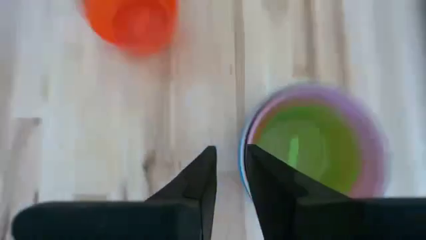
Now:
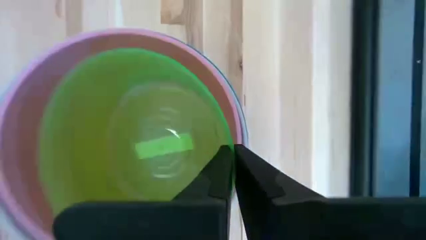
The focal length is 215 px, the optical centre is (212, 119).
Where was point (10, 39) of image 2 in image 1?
[197, 91]
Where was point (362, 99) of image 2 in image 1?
out of view
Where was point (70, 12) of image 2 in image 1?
[232, 71]
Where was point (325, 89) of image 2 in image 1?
[415, 115]
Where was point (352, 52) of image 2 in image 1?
out of view
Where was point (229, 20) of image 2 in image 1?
[335, 69]
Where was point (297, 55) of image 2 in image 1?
[388, 90]
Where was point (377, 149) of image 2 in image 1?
out of view
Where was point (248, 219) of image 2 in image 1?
on the gripper
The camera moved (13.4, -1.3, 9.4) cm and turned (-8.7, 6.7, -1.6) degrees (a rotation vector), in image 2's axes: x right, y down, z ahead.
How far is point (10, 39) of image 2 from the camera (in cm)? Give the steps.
Same point in image 1: (197, 91)
Lens distortion: small
Without the rotation = (197, 91) rotated by (8.7, -6.7, 1.6) degrees = (172, 55)
Parallax in x = 172 - 10 = 162 px
Pixels from centre = 172 - 212 = -40 px
Depth = (focal length × move right - pixels from centre × move ahead) / parallax = (215 × 13.4 - (-40) × 9.4) / 162 = (2881 - (-376)) / 162 = 3257 / 162 = 20.1 cm
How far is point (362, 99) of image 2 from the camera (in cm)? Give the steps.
Same point in image 1: out of view, so can't triangulate
Depth ≈ 26.2 cm
